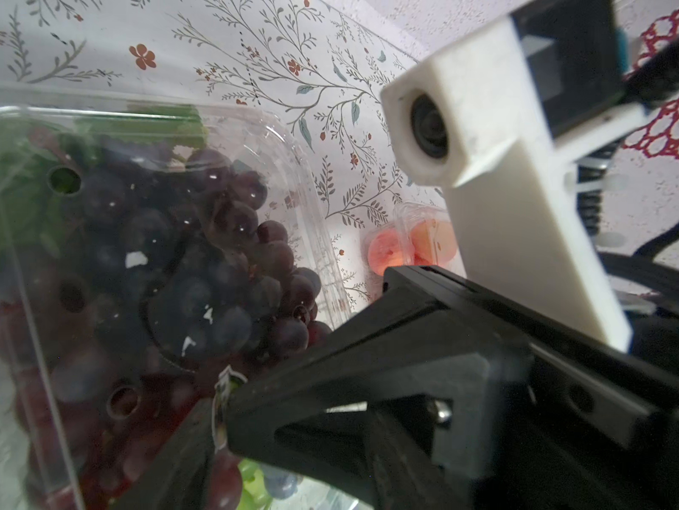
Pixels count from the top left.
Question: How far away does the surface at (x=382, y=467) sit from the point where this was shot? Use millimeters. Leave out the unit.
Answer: 73

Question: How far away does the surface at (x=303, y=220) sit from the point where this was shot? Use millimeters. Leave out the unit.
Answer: 241

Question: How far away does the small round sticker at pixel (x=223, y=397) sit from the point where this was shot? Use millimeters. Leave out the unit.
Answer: 88

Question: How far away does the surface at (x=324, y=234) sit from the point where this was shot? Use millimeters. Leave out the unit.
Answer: 256

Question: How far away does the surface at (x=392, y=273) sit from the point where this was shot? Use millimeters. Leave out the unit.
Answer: 124

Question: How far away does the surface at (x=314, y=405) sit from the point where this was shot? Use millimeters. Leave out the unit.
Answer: 81

